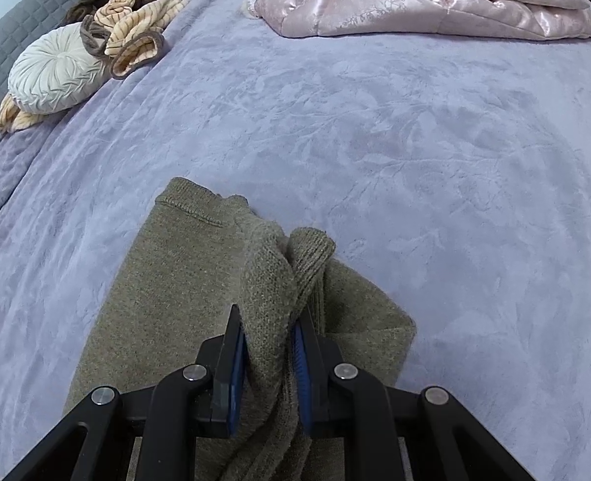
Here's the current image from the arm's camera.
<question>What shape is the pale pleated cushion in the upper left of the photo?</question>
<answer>The pale pleated cushion is round.</answer>
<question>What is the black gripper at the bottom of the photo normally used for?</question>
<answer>Grasping and holding objects</answer>
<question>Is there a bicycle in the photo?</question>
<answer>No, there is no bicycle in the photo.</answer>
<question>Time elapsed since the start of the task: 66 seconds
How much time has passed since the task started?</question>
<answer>66 seconds have passed since the task started.</answer>
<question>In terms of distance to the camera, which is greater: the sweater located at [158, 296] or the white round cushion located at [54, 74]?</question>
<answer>The white round cushion</answer>
